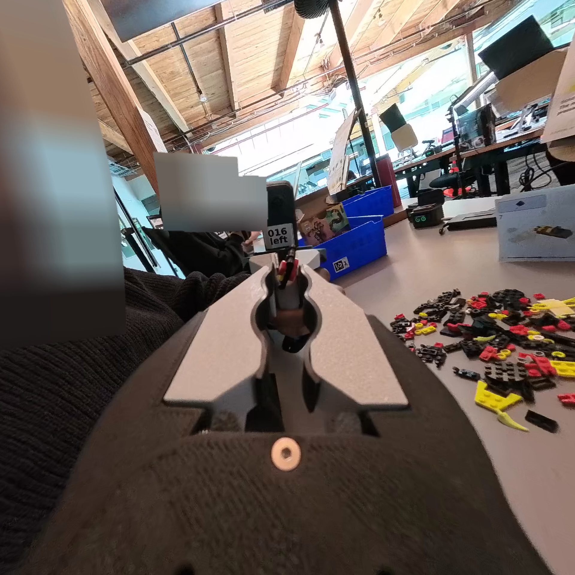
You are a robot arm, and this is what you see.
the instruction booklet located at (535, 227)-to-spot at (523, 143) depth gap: 129.7 cm.
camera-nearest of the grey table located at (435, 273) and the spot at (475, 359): The spot at (475, 359).
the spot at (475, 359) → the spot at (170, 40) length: 483.6 cm.
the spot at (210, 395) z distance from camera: 6.5 cm.
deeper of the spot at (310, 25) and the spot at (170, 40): The spot at (310, 25).
